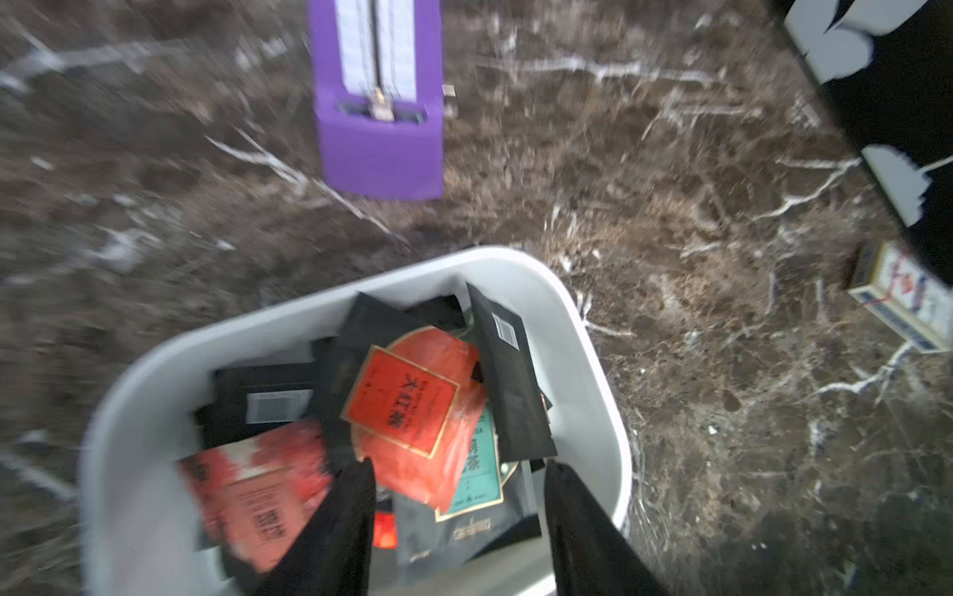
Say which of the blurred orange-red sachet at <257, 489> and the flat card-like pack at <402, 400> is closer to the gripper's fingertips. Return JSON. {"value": "flat card-like pack"}
